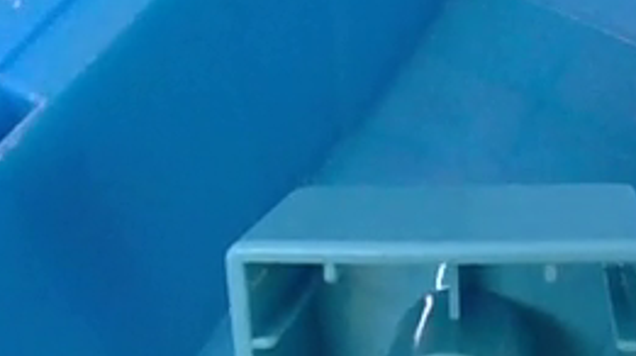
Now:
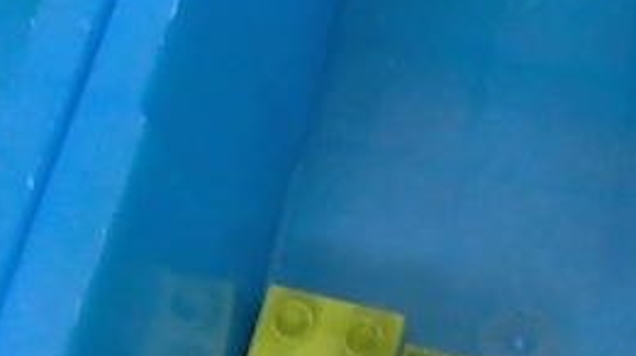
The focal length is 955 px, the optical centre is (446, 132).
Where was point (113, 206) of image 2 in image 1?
out of view
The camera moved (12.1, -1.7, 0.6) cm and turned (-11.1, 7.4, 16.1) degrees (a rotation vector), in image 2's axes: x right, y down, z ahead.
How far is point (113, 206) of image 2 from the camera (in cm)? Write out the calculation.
In image 1: out of view, so can't triangulate
Depth by eye ≈ 13.0 cm
